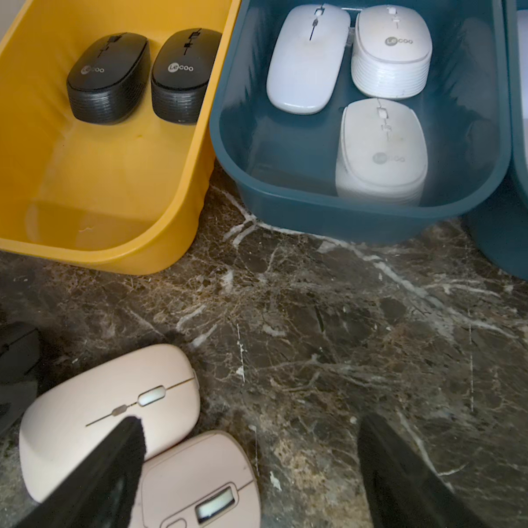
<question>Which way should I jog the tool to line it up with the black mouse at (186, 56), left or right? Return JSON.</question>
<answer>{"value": "left"}</answer>
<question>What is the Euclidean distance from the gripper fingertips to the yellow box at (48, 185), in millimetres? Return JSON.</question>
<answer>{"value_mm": 251}</answer>
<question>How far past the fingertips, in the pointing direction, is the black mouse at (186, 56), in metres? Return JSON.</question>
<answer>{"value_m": 0.219}</answer>
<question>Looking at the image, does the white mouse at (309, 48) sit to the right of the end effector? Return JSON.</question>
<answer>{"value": true}</answer>
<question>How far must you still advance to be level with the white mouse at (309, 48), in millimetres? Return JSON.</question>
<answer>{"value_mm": 222}</answer>
